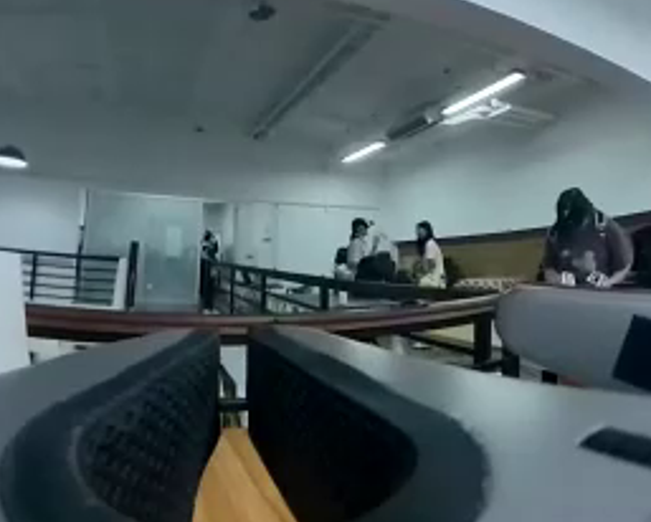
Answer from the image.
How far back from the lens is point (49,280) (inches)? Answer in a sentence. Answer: In camera coordinates, point (49,280) has a depth of 220.2 in.
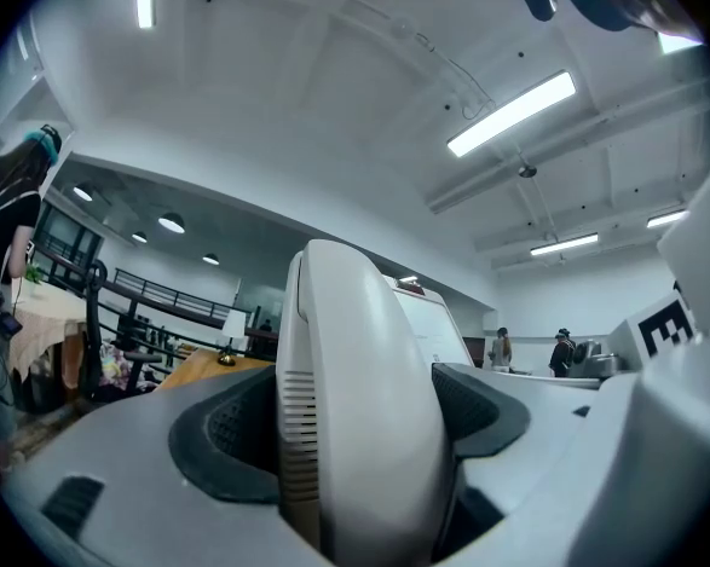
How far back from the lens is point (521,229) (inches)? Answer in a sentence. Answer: In camera coordinates, point (521,229) has a depth of 111.1 in.
